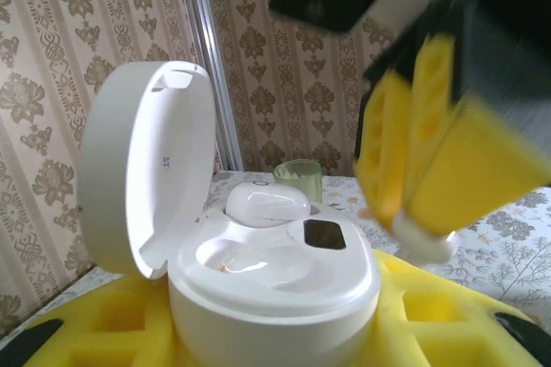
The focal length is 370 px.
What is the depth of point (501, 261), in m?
0.47
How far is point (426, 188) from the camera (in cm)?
10.7
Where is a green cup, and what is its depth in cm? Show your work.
Pixel: (301, 173)
Endpoints: (275, 181), (321, 181)
Size in pixels = 321 − 275 = 46 px
Actual size ≈ 7.8 cm
Depth = focal length × actual size ÷ size in pixels = 370 × 7.8 ÷ 46 = 62.7 cm
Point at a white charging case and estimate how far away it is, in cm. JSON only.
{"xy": [282, 295], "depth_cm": 5.6}
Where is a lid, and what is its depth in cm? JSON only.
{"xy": [136, 104], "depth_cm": 5.8}
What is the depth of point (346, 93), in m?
0.77
